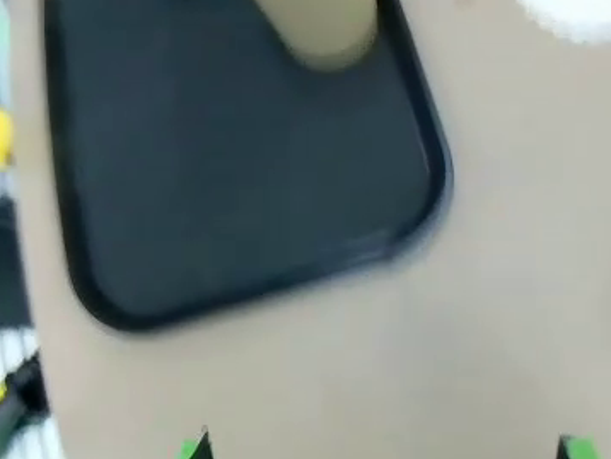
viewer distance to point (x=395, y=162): 0.378 m.
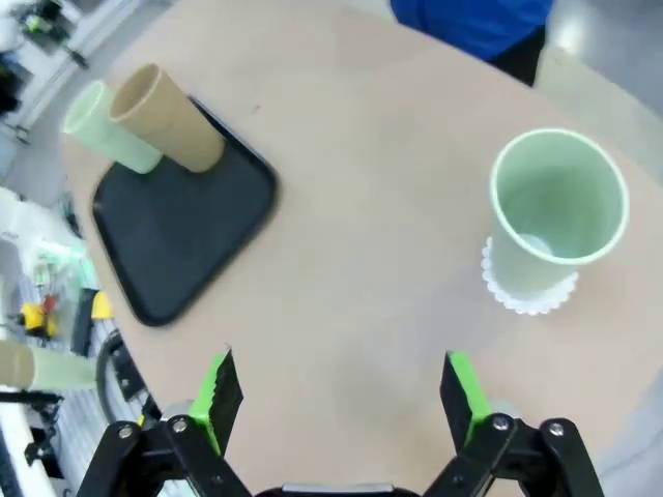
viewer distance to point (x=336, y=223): 0.405 m.
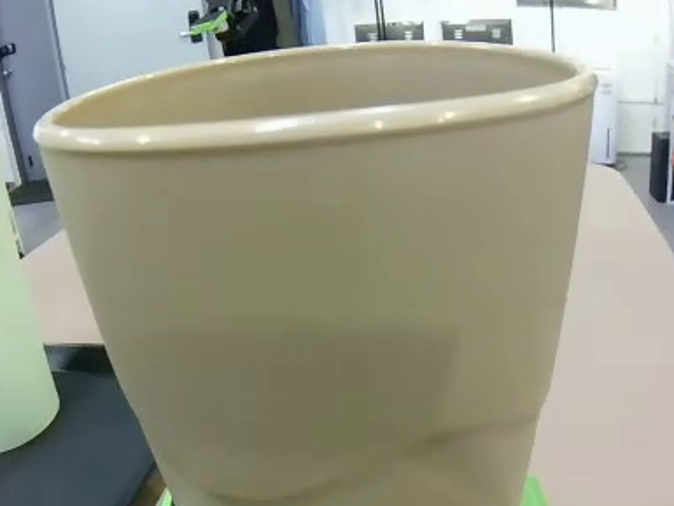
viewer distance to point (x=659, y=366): 0.307 m.
